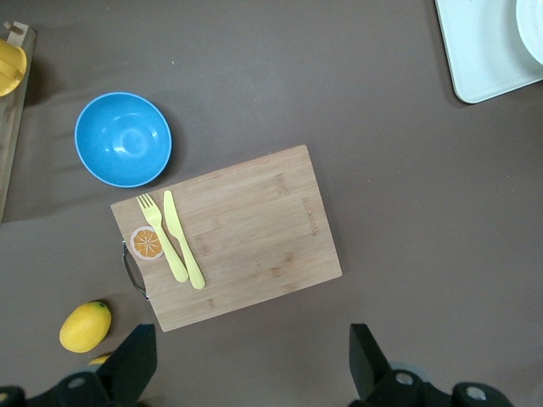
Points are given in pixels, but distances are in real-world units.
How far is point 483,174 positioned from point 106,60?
25.57 inches

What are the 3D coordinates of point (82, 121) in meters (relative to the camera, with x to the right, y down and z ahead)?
(-0.271, -0.121, 0.461)

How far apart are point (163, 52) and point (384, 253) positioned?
1.623 ft

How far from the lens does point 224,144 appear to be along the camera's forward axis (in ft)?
1.742

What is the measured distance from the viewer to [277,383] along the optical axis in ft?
2.021

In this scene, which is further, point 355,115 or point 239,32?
point 355,115

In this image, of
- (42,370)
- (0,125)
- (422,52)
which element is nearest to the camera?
(0,125)

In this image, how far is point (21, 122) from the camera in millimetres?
500

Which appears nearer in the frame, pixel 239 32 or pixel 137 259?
pixel 239 32

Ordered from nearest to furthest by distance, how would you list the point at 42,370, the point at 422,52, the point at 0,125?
1. the point at 0,125
2. the point at 422,52
3. the point at 42,370

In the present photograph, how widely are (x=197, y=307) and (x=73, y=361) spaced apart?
0.245m

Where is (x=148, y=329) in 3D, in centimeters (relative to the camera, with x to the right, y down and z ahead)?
(-5.6, 5.4, 14.5)

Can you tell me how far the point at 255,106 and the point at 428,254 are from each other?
402 millimetres

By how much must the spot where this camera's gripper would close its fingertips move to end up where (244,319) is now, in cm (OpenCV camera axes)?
(-4.2, 13.8, 42.3)

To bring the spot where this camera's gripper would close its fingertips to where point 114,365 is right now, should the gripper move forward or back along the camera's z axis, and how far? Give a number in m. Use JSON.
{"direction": "back", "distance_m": 0.049}

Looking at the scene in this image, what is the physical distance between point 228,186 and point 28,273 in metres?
0.365

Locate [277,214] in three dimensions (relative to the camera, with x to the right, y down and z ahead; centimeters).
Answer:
(0.5, 1.3, 54.5)

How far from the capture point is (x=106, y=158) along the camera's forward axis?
494 millimetres

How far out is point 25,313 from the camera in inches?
21.78

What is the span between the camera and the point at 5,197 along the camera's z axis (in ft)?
1.694

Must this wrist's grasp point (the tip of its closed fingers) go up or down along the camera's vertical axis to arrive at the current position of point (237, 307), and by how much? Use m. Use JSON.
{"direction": "down", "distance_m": 0.111}

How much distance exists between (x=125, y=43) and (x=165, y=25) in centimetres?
6.5

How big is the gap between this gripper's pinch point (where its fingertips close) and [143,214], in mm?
416

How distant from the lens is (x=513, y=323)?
0.634 m

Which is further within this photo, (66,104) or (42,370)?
(42,370)

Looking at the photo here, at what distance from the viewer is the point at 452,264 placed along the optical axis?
60.2 cm

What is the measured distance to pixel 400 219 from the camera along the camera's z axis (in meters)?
0.578
